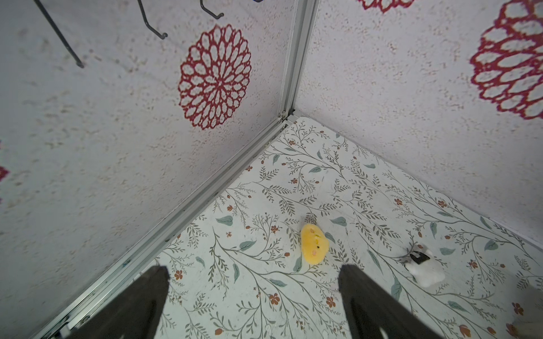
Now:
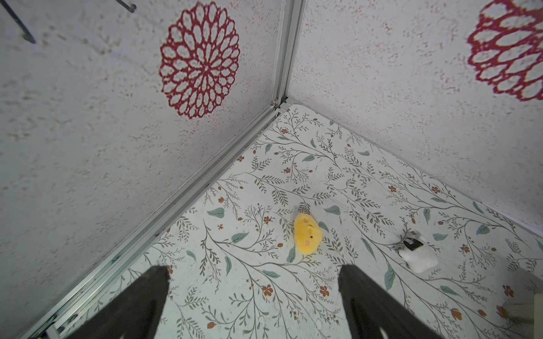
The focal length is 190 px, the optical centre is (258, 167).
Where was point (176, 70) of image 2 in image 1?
[192, 85]
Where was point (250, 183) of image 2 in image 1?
[258, 192]
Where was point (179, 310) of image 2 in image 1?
[187, 316]
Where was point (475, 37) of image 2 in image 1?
[477, 58]
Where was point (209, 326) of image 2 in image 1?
[216, 333]
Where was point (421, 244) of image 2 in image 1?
[428, 258]
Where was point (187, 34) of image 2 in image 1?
[204, 53]
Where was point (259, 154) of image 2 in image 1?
[267, 165]
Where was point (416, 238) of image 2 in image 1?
[422, 252]
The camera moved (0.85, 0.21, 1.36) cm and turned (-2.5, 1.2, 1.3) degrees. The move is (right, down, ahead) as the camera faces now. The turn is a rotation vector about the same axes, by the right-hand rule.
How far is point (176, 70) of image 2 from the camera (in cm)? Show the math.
Same point in image 1: (192, 85)
Lens distortion: small, but non-square pixels can throw off triangulation
Depth by eye ≈ 28.2 cm
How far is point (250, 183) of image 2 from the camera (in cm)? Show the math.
Same point in image 1: (258, 192)
Lens distortion: small
Without the rotation = (258, 192) rotated by (2.5, -1.2, -1.3) degrees = (255, 184)
Shift in x = 255 − 250 = 5 px, too small to triangulate
Depth by eye ≈ 39.1 cm
